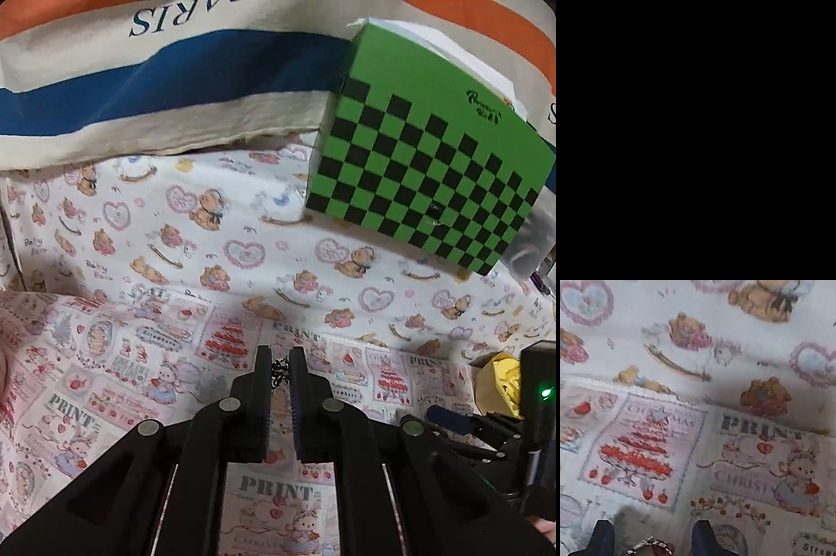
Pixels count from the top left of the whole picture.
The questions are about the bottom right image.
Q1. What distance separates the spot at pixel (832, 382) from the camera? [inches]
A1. approx. 6 in

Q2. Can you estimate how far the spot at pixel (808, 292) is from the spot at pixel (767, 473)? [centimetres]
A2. approx. 10 cm

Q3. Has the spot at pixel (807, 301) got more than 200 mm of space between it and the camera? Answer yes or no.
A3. no

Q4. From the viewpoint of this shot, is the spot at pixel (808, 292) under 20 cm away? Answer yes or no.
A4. yes

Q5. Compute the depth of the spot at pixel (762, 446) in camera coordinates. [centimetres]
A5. approx. 16 cm

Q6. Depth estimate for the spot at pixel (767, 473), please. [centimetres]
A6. approx. 15 cm

